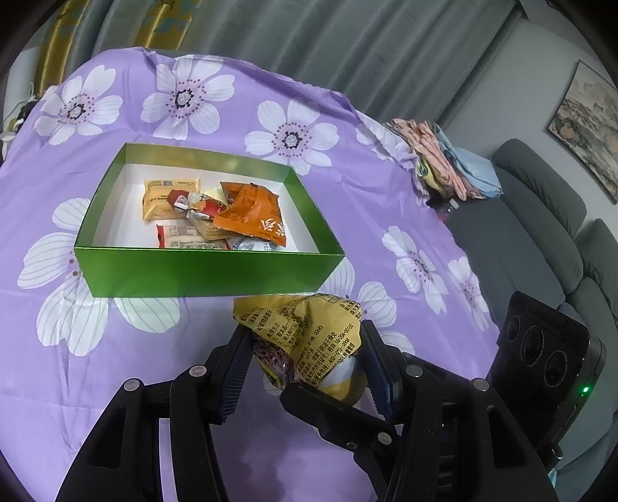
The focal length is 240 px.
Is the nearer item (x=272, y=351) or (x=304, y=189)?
(x=272, y=351)

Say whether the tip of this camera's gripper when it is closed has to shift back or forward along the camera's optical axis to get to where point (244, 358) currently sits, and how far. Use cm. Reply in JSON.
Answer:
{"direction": "back", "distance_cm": 3.5}

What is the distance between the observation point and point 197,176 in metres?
0.315

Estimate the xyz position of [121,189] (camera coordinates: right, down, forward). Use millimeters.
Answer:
(-259, -104, 245)

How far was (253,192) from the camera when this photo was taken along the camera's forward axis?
231 millimetres

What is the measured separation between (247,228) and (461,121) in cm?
158.7

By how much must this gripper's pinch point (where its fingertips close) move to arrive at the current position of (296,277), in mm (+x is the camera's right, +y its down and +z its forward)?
(-12, -20, 130)

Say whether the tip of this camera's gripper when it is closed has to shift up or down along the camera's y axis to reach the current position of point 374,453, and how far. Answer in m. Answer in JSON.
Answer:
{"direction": "down", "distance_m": 0.040}

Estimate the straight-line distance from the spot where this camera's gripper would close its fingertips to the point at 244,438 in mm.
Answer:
120

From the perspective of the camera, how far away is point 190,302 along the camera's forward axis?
0.715 ft

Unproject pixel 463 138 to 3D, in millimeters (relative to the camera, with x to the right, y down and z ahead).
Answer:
(966, -772, 1081)

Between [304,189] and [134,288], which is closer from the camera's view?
[134,288]

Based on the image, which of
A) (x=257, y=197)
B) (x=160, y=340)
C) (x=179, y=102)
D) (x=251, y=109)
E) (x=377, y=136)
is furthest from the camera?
(x=377, y=136)

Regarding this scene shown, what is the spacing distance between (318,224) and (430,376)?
253mm

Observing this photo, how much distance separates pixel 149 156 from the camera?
0.255 metres

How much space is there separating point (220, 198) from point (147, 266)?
5.78 inches

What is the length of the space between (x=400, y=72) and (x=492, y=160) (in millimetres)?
644

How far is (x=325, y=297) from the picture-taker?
0.359 ft

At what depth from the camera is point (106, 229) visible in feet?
0.651

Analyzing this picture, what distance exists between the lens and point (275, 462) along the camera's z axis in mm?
144

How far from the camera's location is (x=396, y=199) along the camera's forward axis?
69.6cm

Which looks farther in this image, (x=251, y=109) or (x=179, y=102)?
(x=251, y=109)

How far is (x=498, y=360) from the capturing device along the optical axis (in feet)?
0.359

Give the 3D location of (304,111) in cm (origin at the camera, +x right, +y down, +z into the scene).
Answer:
(-0.7, -39.7, 52.9)

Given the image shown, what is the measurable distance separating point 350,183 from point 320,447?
582 millimetres

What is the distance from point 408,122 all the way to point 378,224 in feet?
1.774

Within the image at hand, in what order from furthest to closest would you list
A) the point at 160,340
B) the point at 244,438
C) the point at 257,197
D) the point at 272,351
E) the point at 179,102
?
1. the point at 179,102
2. the point at 257,197
3. the point at 160,340
4. the point at 244,438
5. the point at 272,351
